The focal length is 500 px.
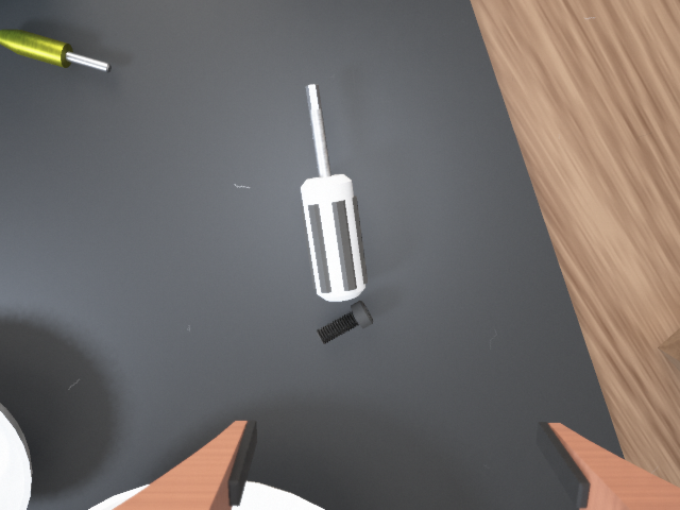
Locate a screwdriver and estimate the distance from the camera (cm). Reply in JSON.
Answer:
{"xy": [332, 221], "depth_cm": 20.9}

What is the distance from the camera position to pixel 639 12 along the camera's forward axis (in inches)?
8.62

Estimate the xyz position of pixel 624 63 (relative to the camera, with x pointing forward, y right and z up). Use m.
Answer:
(0.223, 0.126, 0.085)

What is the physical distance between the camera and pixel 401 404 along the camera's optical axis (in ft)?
0.82

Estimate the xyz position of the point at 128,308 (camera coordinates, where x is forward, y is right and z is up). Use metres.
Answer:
(0.238, -0.100, -0.025)

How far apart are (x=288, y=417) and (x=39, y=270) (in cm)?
13.7

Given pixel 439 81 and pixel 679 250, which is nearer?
pixel 439 81

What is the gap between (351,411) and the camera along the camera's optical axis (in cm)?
25.2

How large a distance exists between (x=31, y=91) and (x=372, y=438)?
0.23 meters

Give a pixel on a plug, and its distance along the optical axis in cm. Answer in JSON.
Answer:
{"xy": [47, 50], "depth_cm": 20.5}

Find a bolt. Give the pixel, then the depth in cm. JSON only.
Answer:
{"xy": [346, 322], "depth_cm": 23.2}

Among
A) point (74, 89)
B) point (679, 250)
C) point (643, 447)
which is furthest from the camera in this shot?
point (643, 447)

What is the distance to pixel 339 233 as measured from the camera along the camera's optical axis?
20.9 cm

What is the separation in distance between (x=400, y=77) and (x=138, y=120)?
4.58 inches

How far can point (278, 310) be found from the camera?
9.45 inches

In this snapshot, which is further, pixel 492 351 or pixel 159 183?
pixel 492 351

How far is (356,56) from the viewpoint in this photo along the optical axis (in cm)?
21.8

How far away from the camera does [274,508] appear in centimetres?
24.9

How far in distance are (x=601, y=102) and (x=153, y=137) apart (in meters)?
0.20

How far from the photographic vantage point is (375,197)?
23.0 cm
